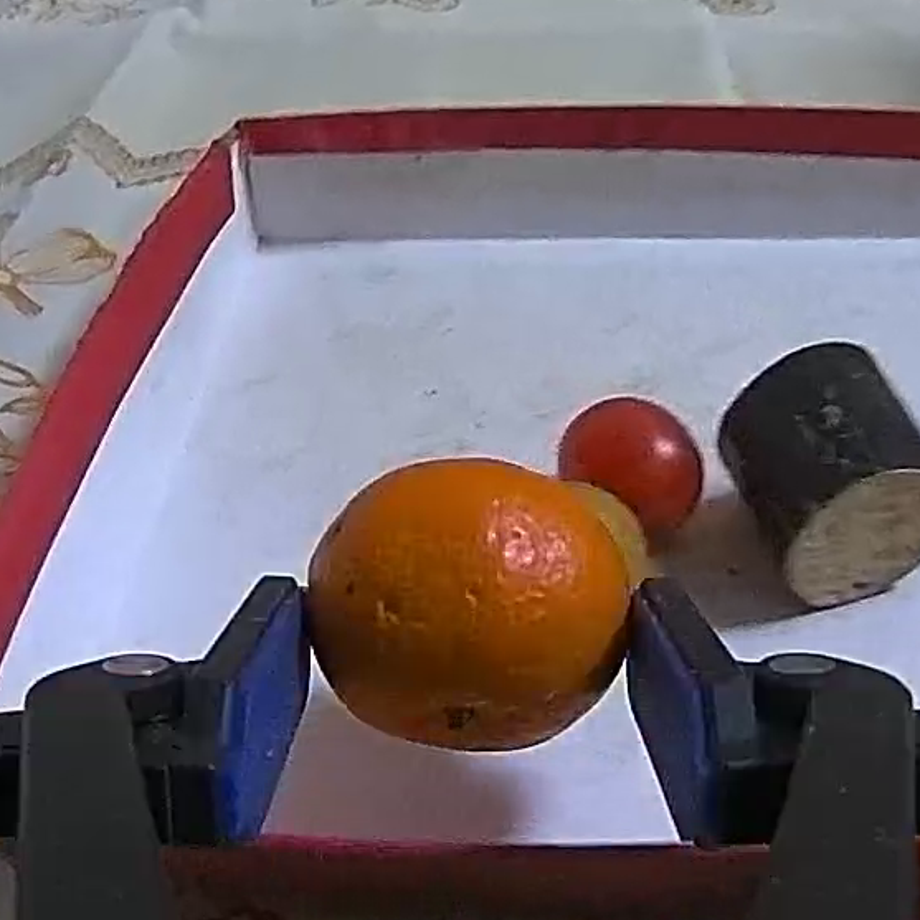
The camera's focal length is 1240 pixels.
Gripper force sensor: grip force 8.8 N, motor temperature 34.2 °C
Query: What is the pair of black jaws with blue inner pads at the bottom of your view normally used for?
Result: Gripping and picking up objects
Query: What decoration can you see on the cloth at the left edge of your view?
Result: The pale cloth has beige and tan floral or leaf-like designs on it.
Query: Tell me the distance between the small red tomato located at (633, 460) and the short dark cylinder located at (836, 496). Report lengths in millimeters. Format: JSON
Result: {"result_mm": 38}
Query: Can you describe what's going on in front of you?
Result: My gripper is holding an orange, citrus-like fruit over a shallow white box with a red rim. Beyond it are a shiny red round item like a small tomato, something yellowish mostly hidden behind the fruit, and a dark-sided chunk with a pale cut face. The box rests on a pale patterned cloth.
Query: How wide does the short dark cylinder located at (836, 496) measure? Report lengths in millimeters. Format: JSON
Result: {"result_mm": 33}
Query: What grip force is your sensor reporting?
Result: The sensor reports a grip force of 8.8 N.
Query: What's the camera's distance to the small red tomato located at (633, 460)? Report lengths in millimeters. Format: JSON
Result: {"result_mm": 216}
